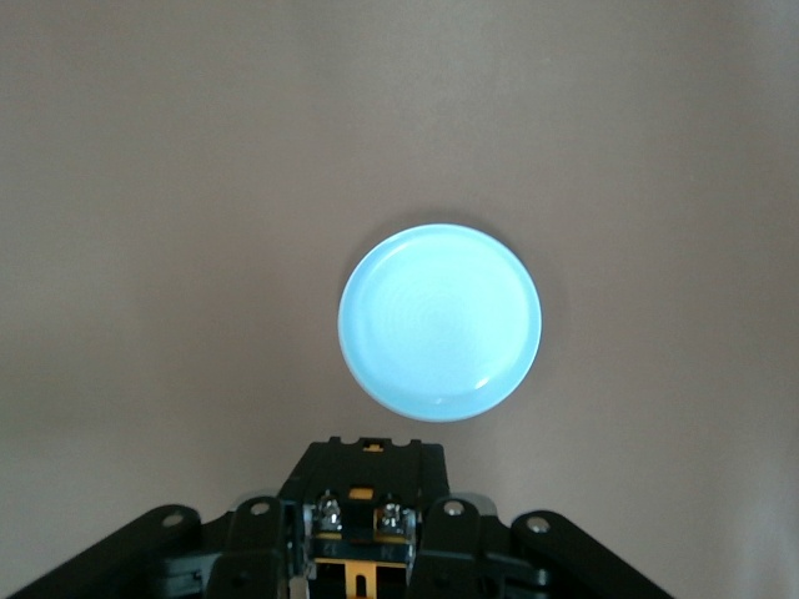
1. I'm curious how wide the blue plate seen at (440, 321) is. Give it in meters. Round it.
roughly 0.19 meters
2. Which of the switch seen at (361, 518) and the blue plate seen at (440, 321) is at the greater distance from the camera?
The blue plate is the farther one.
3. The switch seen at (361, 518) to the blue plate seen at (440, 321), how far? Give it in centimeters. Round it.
I get 35 centimeters.
